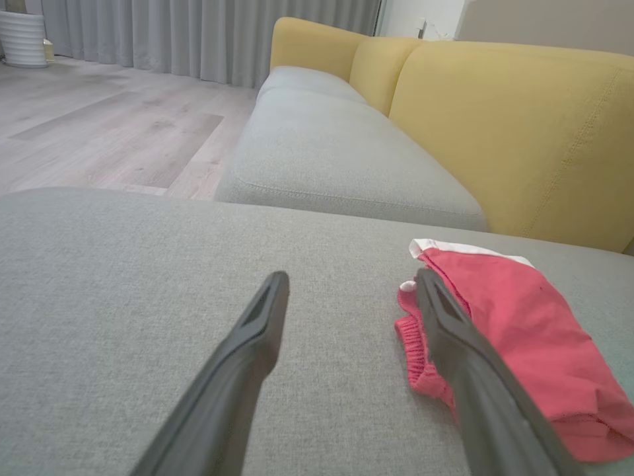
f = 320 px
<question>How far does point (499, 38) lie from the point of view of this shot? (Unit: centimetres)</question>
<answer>About 125.7 centimetres.</answer>
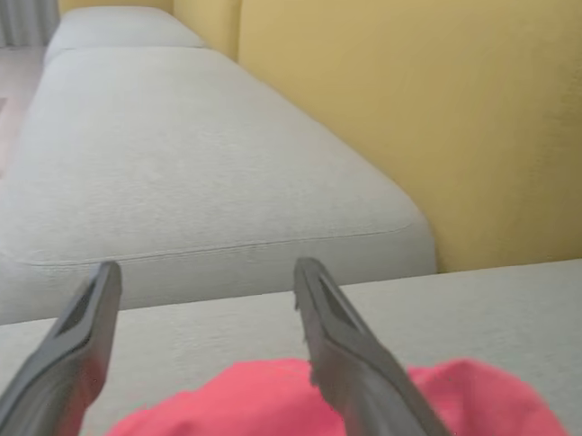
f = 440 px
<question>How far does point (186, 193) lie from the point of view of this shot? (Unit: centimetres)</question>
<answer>About 51.2 centimetres.</answer>
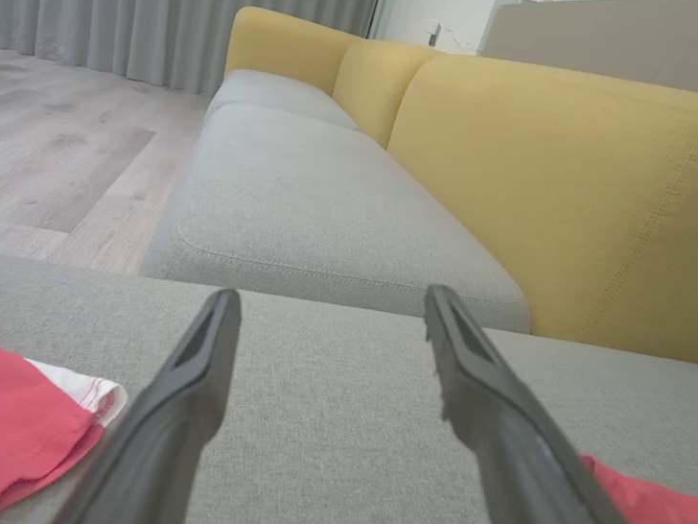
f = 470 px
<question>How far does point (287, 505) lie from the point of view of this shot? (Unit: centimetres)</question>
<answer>About 23.6 centimetres.</answer>
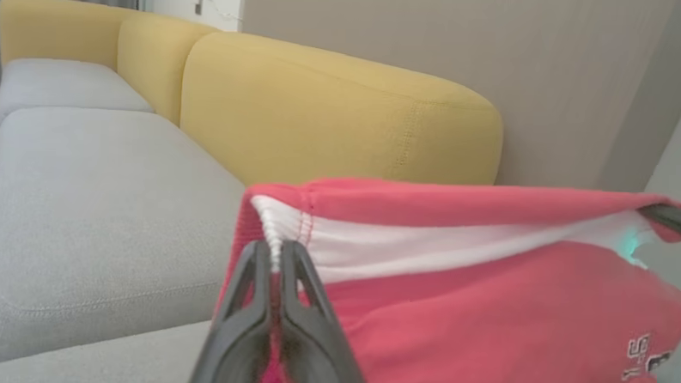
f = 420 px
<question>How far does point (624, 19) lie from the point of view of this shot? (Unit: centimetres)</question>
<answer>About 75.7 centimetres.</answer>
